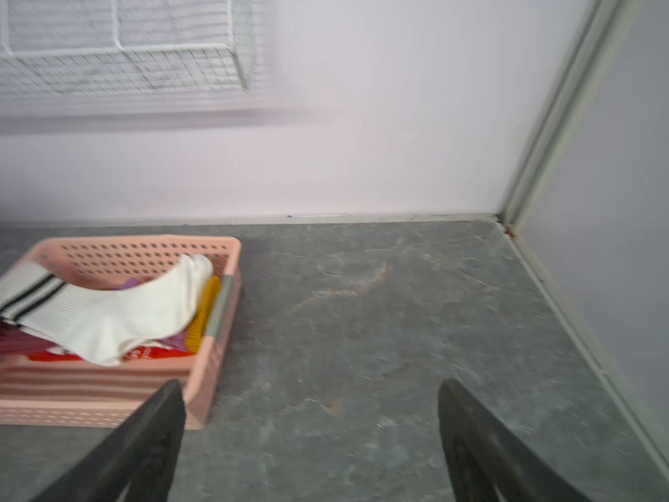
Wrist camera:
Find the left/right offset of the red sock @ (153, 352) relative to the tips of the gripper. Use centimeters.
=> 19.9 left
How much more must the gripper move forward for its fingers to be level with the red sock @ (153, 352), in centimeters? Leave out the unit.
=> 20.8
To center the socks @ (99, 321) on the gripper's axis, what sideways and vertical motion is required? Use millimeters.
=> 259 left / 166 down
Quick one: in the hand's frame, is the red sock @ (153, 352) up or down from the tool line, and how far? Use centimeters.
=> 20.9 down
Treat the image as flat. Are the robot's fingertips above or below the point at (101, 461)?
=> above
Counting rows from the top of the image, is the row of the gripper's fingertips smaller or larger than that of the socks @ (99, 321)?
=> larger
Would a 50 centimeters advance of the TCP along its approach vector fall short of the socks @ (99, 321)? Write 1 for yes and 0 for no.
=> 0
